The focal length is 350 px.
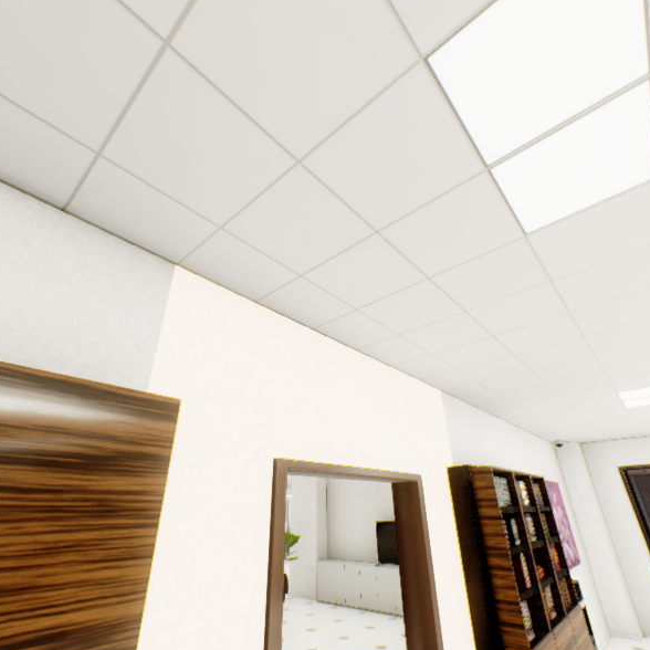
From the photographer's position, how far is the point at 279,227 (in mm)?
1597

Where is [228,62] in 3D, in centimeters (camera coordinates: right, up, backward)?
(-27, 75, -101)

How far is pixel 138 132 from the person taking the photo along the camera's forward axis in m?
1.20

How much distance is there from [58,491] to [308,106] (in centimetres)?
128

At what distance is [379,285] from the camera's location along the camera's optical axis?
6.63 ft

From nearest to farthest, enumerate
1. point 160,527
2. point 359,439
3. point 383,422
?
point 160,527 < point 359,439 < point 383,422

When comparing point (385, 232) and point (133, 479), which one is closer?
point (133, 479)

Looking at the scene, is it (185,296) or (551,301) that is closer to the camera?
(185,296)

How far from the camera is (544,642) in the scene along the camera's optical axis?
8.86ft

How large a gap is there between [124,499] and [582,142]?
1.85 m

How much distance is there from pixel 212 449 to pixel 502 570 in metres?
2.62

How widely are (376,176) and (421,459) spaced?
2505 millimetres

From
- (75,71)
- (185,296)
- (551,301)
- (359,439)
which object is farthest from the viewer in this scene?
(359,439)

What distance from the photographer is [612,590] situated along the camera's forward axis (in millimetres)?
5851

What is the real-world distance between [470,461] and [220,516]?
10.1 ft

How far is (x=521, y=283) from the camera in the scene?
202cm

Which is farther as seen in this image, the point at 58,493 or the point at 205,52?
the point at 205,52

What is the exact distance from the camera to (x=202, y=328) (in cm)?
183

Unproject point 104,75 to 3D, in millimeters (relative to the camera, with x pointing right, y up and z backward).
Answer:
(-643, 728, -1042)

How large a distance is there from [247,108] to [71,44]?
48 cm

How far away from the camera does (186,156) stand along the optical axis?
1278 millimetres

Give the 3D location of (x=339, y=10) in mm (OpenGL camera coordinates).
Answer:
(39, 807, -910)

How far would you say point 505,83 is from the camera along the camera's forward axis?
107 centimetres
